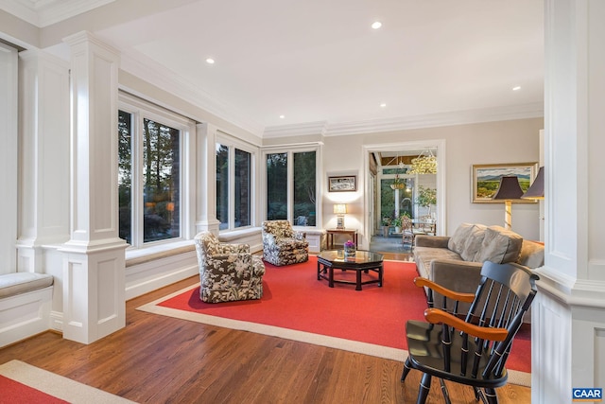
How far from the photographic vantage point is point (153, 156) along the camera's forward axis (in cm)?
417

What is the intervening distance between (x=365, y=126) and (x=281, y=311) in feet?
15.7

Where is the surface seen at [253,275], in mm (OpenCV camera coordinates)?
(-620, 938, 3330)

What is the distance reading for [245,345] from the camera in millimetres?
2277

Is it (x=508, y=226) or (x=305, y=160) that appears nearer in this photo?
(x=508, y=226)

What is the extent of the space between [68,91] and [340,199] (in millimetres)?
5168

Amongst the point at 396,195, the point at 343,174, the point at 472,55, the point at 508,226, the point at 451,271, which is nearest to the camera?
the point at 451,271

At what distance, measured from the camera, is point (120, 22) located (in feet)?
7.43

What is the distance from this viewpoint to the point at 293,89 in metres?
4.39

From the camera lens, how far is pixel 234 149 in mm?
6043

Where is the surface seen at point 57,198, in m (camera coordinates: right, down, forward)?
(-2.51, -0.04, 2.68)

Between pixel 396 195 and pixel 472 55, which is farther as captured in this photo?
pixel 396 195

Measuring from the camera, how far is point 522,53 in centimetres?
333

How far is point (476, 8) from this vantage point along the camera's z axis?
81.0 inches

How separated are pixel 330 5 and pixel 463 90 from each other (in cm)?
338

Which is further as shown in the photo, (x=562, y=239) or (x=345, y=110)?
(x=345, y=110)

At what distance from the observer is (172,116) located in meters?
4.34

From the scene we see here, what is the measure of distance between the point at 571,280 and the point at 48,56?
4.35 m

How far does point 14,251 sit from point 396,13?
413 cm

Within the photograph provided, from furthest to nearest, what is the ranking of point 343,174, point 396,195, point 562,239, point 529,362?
point 396,195
point 343,174
point 529,362
point 562,239

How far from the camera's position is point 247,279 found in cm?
330

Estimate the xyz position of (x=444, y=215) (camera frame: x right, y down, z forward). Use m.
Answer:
(3.07, 0.29, 5.64)

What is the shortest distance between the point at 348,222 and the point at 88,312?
5118 mm
